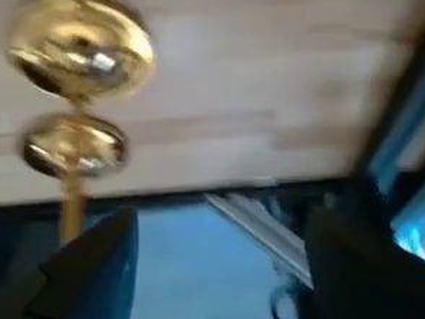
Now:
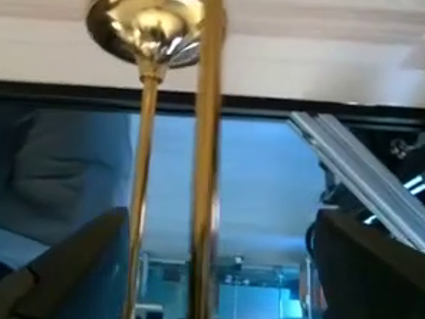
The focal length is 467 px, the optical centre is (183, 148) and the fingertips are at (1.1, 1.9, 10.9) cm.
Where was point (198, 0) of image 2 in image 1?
[97, 128]
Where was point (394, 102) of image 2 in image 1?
[276, 175]
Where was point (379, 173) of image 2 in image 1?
[284, 236]
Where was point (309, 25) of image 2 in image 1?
[187, 130]
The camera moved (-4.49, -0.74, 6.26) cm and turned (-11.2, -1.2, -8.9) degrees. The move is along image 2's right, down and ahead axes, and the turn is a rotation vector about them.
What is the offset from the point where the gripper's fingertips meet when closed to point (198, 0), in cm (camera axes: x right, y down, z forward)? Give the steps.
Same point in image 1: (97, 128)
Lens distortion: small
Corrected for the turn = (97, 128) rotated by (11.2, 1.2, 8.9) degrees = (116, 22)
Disparity in x = 116 - 198 = -82 px
Pixels from centre = 116 - 183 = -67 px
Depth = (focal length * move right - pixels from centre * move ahead) / disparity = (467 * (-4.49) - (-67) * 6.26) / (-82) = (-2096.83 - (-419.42)) / (-82) = -1677.41 / (-82) = 20.5 cm
Right of the camera = (x - centre x) * depth / focal length = (198 - 183) * 20.5 / 467 = 0.7 cm
Down from the camera = (y - centre y) * depth / focal length = (0 - 148) * 20.5 / 467 = -6.5 cm
From the fingertips = (right, down, depth) - fingertips = (0.7, -6.5, 20.5) - (1.1, 1.9, 10.9) = (-0.4, -8.4, 9.6) cm
Is that point where the fingertips would close? no
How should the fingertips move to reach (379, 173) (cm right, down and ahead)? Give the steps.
Same point in image 1: (284, 236)
Lens distortion: small
Corrected for the turn = (284, 236) rotated by (11.2, 1.2, 8.9) degrees = (284, 159)
Disparity in x = 284 - 379 = -95 px
Pixels from centre = 284 - 183 = 101 px
Depth = (focal length * move right - pixels from centre * move ahead) / disparity = (467 * (-4.49) - 101 * 6.26) / (-95) = (-2096.83 - 632.26) / (-95) = -2729.09 / (-95) = 28.7 cm
Right of the camera = (x - centre x) * depth / focal length = (379 - 183) * 28.7 / 467 = 12.0 cm
Down from the camera = (y - centre y) * depth / focal length = (173 - 148) * 28.7 / 467 = 1.5 cm
From the fingertips = (right, down, depth) - fingertips = (12.0, 1.5, 28.7) - (1.1, 1.9, 10.9) = (10.9, -0.4, 17.8) cm
Is that point where the fingertips would close? no
